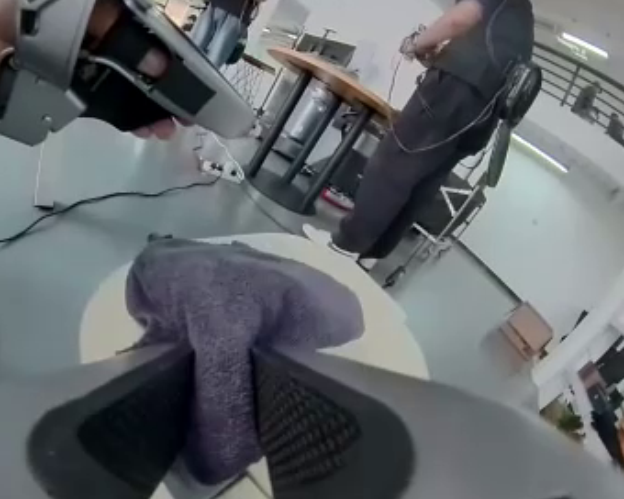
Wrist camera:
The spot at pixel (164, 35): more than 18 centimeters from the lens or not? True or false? false
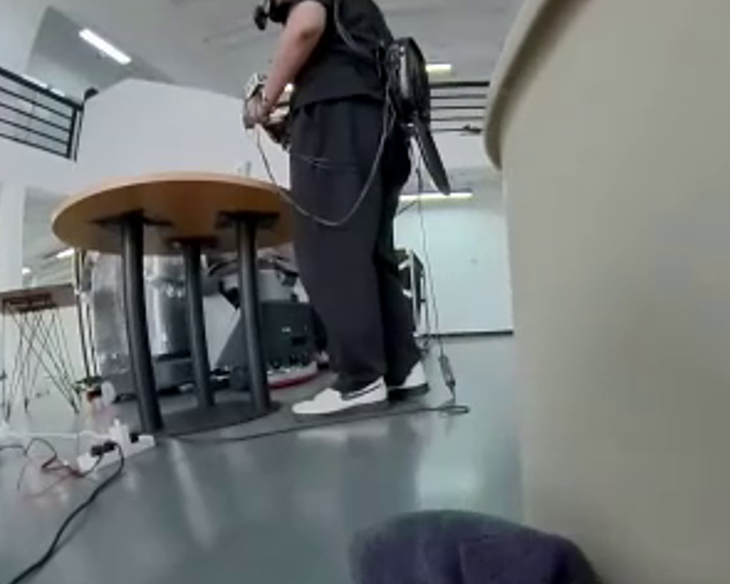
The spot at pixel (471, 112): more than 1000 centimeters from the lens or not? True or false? false
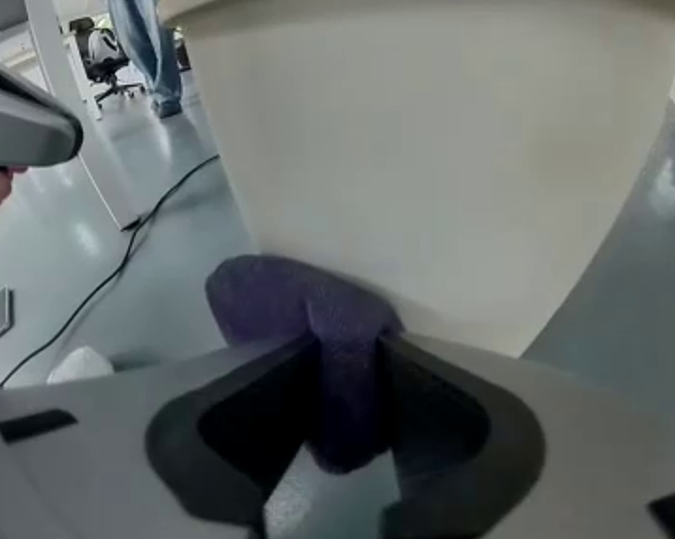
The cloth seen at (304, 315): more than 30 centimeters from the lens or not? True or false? false
